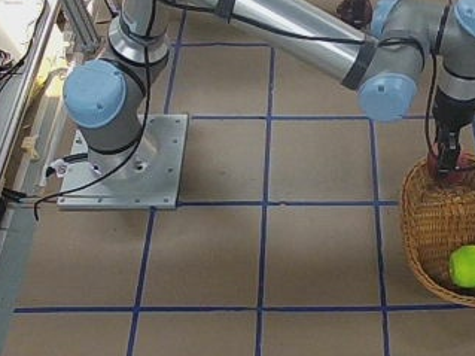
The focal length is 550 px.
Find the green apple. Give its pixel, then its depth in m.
(471, 265), 1.005 m
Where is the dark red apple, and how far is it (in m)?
(356, 12), 1.263 m
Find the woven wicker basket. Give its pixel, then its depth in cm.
(466, 239), 111.8 cm
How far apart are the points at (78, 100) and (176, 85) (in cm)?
36.2
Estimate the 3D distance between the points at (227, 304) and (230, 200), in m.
0.24
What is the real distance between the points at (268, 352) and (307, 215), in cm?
30.5
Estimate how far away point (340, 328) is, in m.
1.05
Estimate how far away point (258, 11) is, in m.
0.73
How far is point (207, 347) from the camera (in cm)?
102.8
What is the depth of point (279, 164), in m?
1.24
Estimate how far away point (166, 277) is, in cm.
109.9
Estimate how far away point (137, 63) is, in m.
1.08
